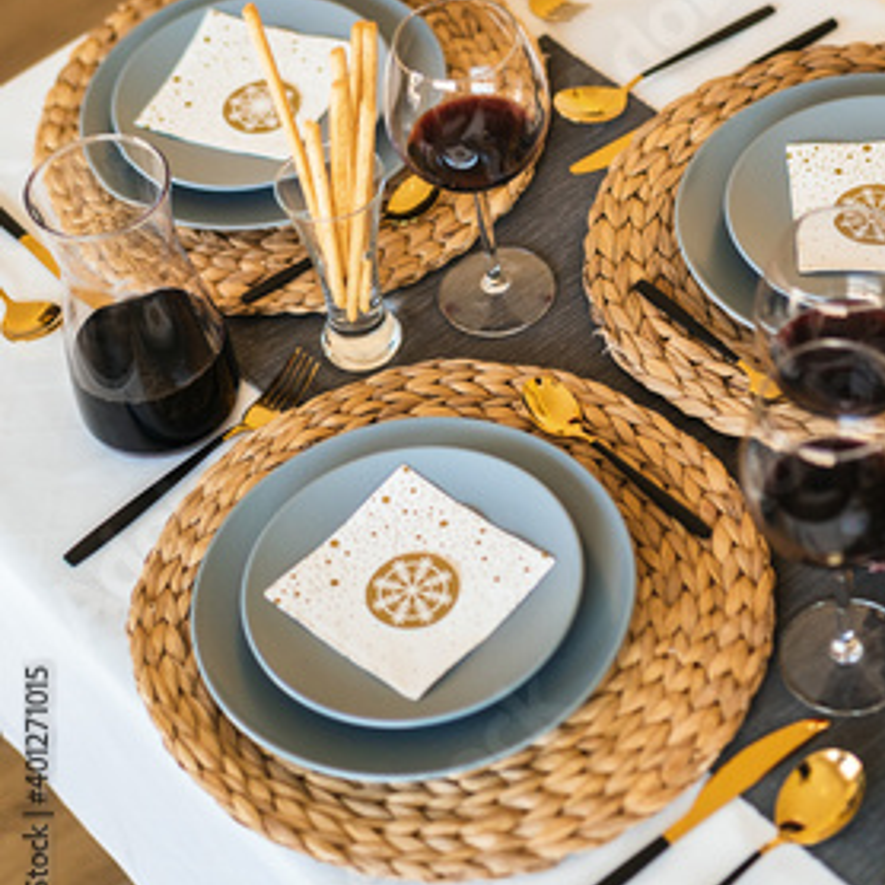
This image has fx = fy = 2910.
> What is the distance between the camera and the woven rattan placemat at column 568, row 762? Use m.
About 1.65 m
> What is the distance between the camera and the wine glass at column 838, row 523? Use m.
About 1.59 m
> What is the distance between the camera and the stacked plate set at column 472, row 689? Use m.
About 1.66 m
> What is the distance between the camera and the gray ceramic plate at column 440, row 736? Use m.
About 1.66 m
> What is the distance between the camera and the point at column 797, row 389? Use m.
About 1.64 m
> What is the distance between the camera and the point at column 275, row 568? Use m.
About 1.74 m
